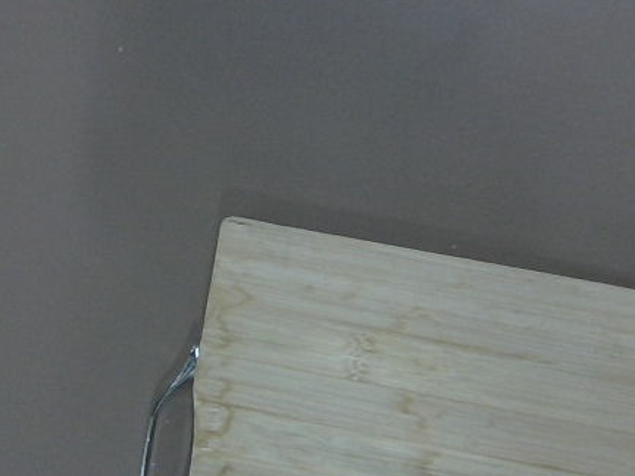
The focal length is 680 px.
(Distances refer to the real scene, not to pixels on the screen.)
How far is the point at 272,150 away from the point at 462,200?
0.306 feet

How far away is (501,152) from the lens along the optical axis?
323 millimetres

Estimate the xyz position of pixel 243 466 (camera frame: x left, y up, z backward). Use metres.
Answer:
(0.034, -0.105, -0.314)

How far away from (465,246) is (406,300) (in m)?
0.041

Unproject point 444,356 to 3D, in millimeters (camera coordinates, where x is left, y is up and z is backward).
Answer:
(-58, -54, -311)

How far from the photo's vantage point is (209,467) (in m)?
0.314

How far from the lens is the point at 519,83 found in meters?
0.322

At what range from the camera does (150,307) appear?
12.92 inches

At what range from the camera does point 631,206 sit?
0.322 m

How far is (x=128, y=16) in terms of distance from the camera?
1.068ft

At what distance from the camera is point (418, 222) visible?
12.79 inches

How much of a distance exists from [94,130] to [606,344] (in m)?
0.258

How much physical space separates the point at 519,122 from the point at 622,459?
0.163m

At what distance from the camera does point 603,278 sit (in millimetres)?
324

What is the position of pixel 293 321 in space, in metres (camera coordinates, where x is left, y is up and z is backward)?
(0.011, -0.038, -0.313)

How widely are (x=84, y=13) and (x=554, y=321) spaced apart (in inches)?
10.33

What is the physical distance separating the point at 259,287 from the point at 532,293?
12.4cm

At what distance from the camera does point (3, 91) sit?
32.8 cm
